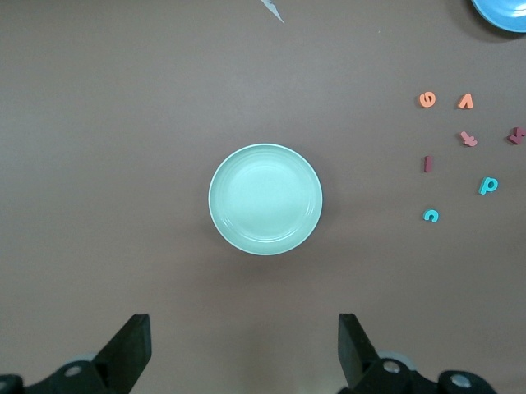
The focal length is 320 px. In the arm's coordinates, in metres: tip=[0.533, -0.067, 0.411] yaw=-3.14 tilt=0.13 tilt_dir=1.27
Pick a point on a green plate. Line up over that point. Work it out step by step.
Green plate: at (265, 199)
Going straight down, the gripper lands at: (268, 187)
Gap right in the picture ≈ -0.005 m
Gap up in the picture ≈ -0.020 m
Picture right, in the arm's axes = (cos(yaw), sin(yaw)) = (cos(-3.14), sin(-3.14)) = (-1.000, -0.002)
Picture up, in the arm's axes = (-sin(yaw), cos(yaw)) = (0.002, -1.000)
Move = gap right × picture right + gap up × picture up = -0.005 × (-1.000, -0.002) + (-0.020) × (0.002, -1.000) = (0.005, 0.020) m
New position = tip + move = (0.533, -0.067) + (0.005, 0.020) = (0.538, -0.047) m
Distance to move = √(0.005² + 0.020²) = 0.021 m
Lined up to begin with (within 0.02 m)? 0.021 ≥ 0.02, so no
